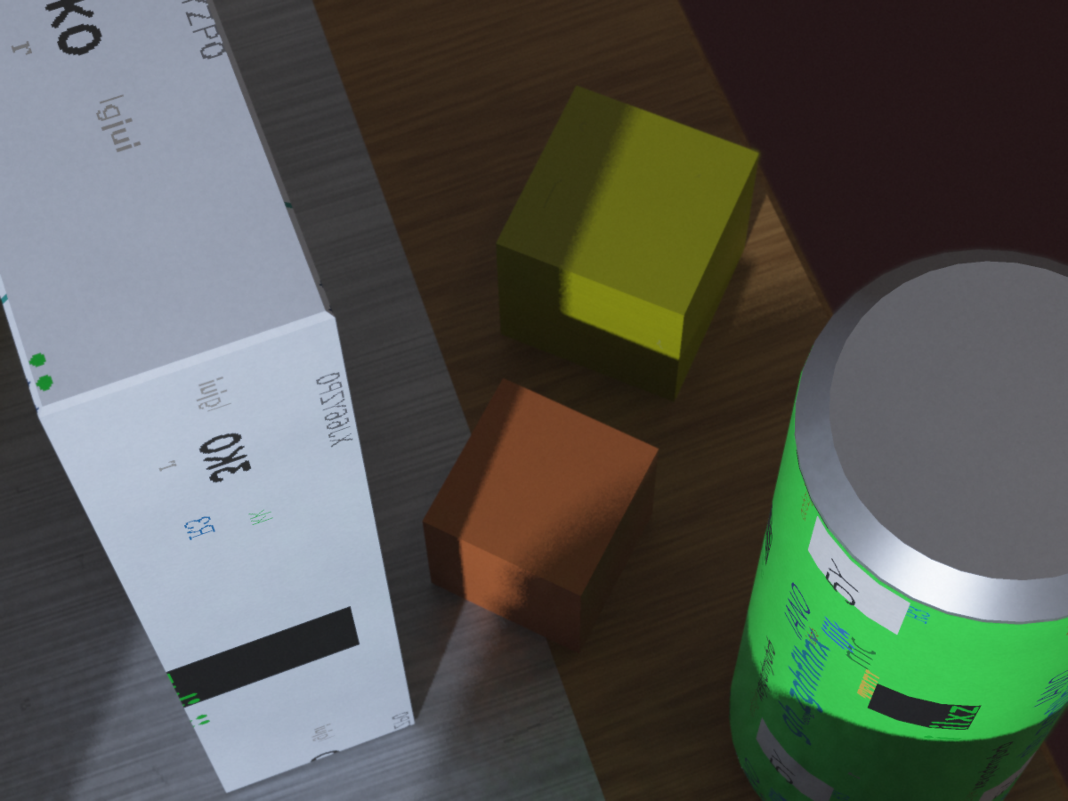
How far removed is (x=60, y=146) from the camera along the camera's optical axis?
275 millimetres

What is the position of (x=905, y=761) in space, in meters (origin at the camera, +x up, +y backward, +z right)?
(-0.054, -0.343, 0.056)

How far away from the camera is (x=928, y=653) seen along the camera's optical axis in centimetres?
30.0

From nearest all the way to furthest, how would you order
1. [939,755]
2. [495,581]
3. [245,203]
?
1. [245,203]
2. [939,755]
3. [495,581]

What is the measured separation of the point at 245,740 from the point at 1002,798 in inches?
5.14

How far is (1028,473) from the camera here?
0.289 meters

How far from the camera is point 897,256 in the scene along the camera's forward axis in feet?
4.684

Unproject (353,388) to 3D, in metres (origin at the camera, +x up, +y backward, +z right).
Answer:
(0.002, -0.443, -0.035)

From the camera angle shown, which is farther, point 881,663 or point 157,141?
point 881,663

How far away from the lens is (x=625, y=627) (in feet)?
1.384

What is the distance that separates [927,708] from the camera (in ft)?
1.049

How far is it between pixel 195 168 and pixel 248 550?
6.5cm

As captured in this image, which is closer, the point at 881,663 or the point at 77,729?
the point at 881,663

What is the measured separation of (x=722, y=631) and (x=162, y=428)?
0.563 feet

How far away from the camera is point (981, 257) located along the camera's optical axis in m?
0.303

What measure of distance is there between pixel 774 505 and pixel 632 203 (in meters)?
0.107

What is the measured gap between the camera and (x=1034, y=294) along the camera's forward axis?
30.0cm

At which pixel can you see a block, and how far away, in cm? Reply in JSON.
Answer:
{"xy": [540, 514], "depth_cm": 39.8}
